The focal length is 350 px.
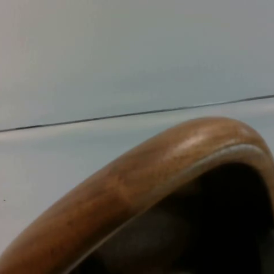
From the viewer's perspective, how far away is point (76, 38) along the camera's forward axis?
49.7 centimetres

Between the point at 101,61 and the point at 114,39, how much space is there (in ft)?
0.11

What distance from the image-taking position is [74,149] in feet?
1.74

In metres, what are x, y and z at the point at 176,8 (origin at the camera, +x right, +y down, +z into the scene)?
(0.053, -0.170, 0.470)

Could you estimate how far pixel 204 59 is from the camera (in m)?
0.48

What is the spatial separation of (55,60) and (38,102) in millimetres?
67

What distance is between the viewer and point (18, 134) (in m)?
0.54

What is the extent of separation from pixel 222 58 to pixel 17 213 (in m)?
0.40

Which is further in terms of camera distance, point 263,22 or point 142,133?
point 142,133

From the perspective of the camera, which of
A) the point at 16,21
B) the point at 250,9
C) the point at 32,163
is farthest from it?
the point at 32,163

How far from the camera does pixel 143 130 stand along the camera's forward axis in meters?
0.52

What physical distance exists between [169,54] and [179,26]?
0.04 metres

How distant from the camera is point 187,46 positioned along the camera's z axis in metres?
0.48

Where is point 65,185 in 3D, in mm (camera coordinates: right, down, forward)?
(-112, 76, 544)

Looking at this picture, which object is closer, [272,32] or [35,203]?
[272,32]

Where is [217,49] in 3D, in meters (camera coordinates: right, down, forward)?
(0.108, -0.117, 0.475)

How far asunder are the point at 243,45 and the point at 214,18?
0.172ft

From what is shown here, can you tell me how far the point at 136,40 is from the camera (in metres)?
0.49

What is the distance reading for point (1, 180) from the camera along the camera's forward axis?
1.823 feet

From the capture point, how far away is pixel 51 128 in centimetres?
52.8

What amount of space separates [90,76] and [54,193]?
193 mm

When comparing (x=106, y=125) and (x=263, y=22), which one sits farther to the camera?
(x=106, y=125)

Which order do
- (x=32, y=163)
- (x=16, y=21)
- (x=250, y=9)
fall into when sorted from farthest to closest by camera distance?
1. (x=32, y=163)
2. (x=16, y=21)
3. (x=250, y=9)
